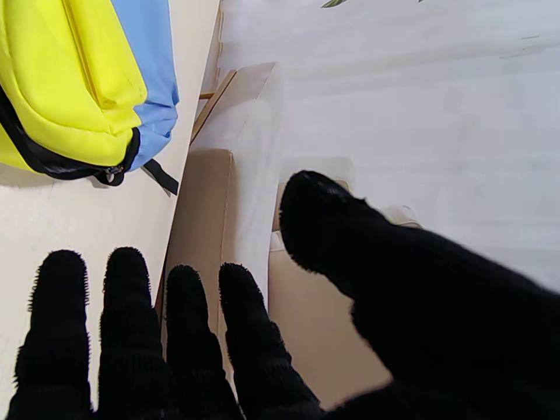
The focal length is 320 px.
Pixel <493, 139> lies at roughly 0.519 m from the camera.
The distance from the camera to pixel <16, 32> comes out to 0.148 m.
The scene depth at pixel <2, 276> is 0.210 m.
Relative to the camera, pixel <199, 71> sits at a depth of 0.560 m.
Between pixel <281, 16> and pixel <539, 60>, the one more in the foreground is pixel <539, 60>.
In camera coordinates, pixel <535, 98> has a depth of 0.535 m.
